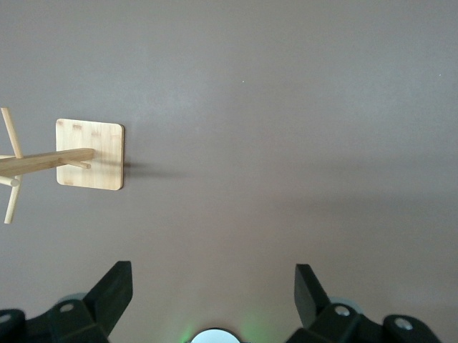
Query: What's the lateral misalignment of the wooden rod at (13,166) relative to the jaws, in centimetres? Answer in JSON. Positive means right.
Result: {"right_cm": -32.3}
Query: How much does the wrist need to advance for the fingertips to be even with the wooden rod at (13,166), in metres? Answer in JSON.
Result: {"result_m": 0.260}
